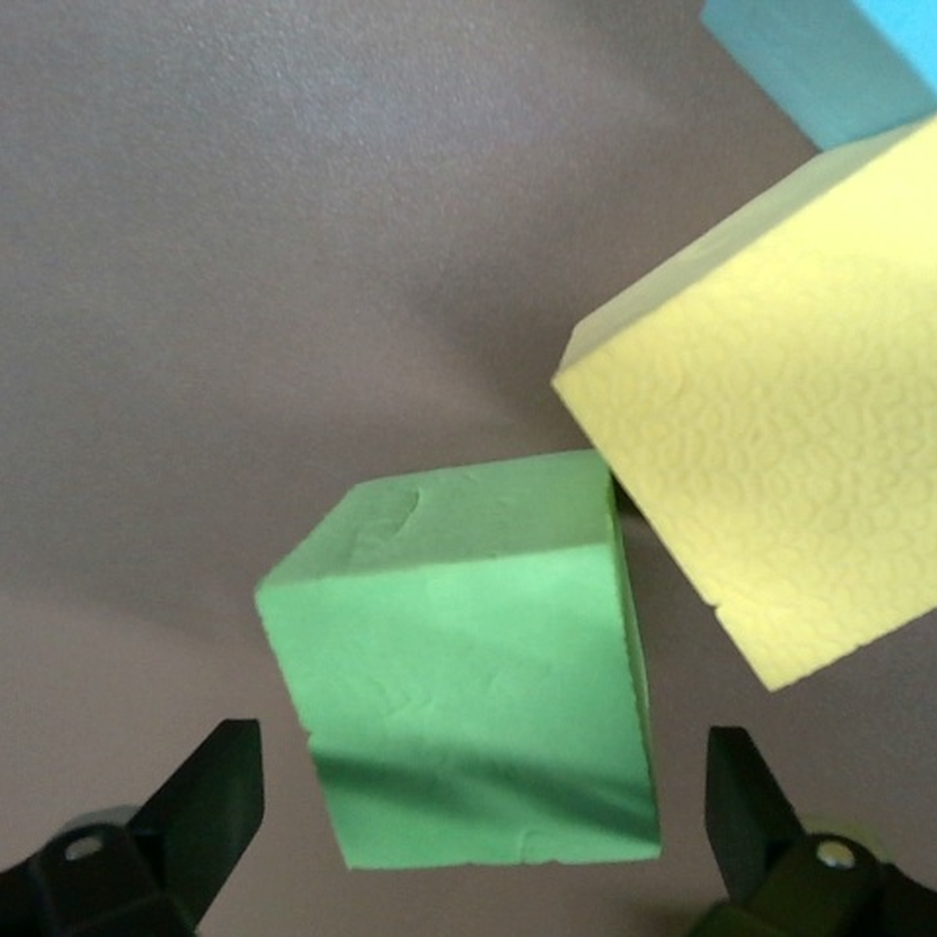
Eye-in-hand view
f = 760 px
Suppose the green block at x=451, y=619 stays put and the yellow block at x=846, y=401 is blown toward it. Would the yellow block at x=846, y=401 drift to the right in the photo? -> No.
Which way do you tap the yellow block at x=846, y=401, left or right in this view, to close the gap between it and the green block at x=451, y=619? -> Left.
